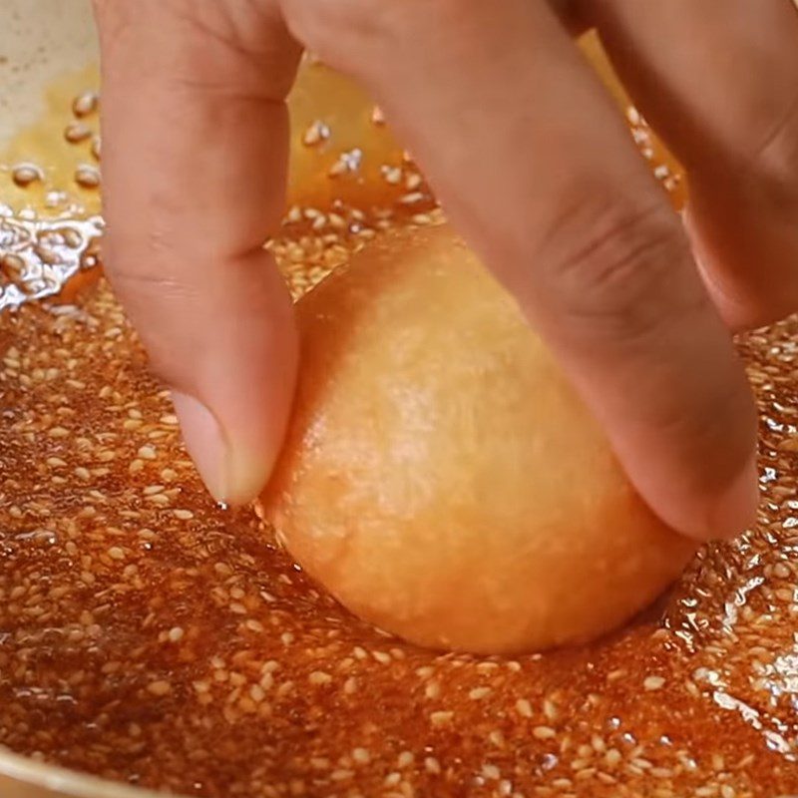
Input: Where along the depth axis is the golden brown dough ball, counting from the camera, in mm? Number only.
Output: 227
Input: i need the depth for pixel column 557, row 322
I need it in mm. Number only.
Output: 200
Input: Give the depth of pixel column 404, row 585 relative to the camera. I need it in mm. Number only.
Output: 231
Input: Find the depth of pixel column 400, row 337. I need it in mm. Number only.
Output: 232
